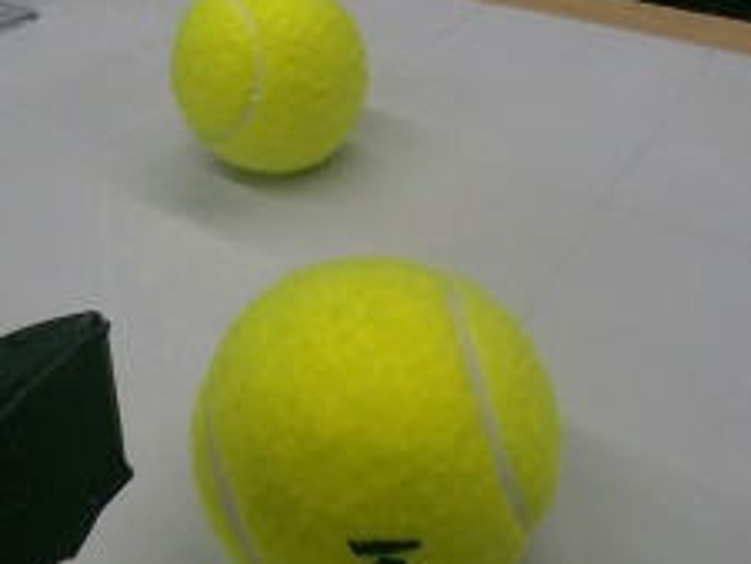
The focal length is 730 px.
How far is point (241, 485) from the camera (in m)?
0.110
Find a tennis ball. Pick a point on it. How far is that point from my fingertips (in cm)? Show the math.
Where the fingertips would meet: pixel (470, 359), depth ≈ 11.2 cm
Tennis ball: pixel (375, 425), depth ≈ 10.4 cm
Forward = object depth − fingertip depth = 10.4 − 11.2 = -0.8 cm
Right of the fingertips ≈ -1.4 cm
Down from the fingertips ≈ 0.9 cm
Distance = √(forward² + right² + down²) = √((-0.8)² + (-1.4)² + 0.9²) = 1.8 cm
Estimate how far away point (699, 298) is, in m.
0.212
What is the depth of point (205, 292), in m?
0.216
